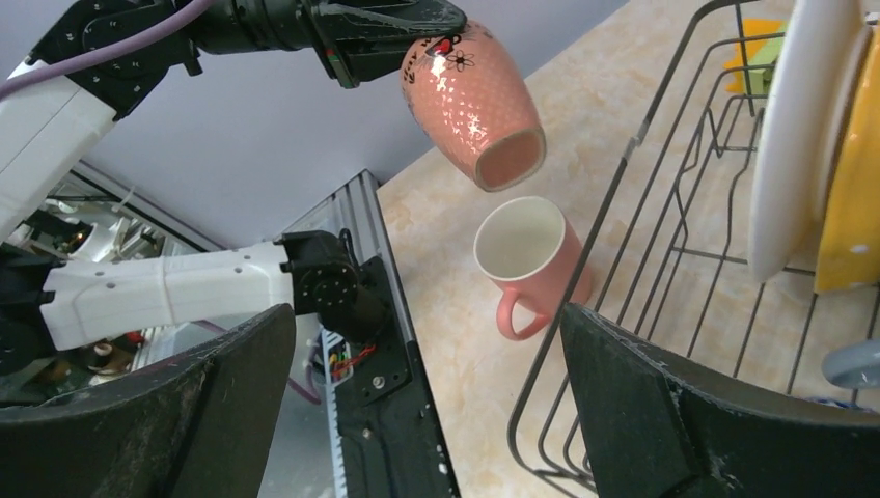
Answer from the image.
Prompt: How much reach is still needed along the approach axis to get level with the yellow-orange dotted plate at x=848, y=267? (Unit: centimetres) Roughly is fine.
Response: Roughly 6 centimetres.

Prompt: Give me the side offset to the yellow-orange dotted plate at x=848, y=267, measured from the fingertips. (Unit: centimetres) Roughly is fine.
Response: I'd say 22 centimetres right.

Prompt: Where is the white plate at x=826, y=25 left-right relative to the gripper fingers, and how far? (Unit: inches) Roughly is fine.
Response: About 7 inches right.

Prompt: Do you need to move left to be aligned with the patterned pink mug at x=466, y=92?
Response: no

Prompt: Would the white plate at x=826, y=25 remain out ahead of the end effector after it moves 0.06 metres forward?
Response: yes

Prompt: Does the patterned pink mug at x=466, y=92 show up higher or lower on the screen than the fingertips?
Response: The patterned pink mug at x=466, y=92 is higher in the picture.

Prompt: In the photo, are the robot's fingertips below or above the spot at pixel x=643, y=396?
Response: The robot's fingertips appear above the spot at pixel x=643, y=396 in the photo.

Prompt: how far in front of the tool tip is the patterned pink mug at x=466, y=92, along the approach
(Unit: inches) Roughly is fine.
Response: Around 5 inches to go.

